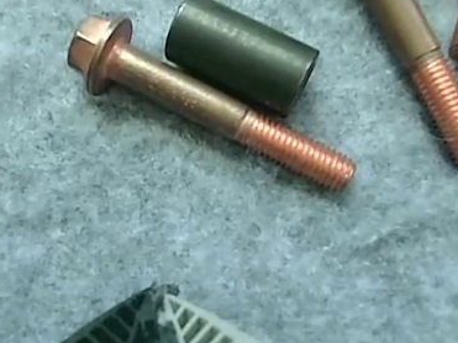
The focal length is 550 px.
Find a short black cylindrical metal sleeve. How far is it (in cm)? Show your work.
Position in the image: (240, 36)
Endpoints: (171, 22), (304, 86)
Size in the image = √((304 - 171)² + (86 - 22)²) = 148 px
Real size ≈ 3.5 cm
Distance = focal length × real size / size in the image = 550 × 3.5 / 148 = 13.0 cm
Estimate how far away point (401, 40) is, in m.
0.136
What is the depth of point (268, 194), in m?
0.141
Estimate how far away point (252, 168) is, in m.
0.142
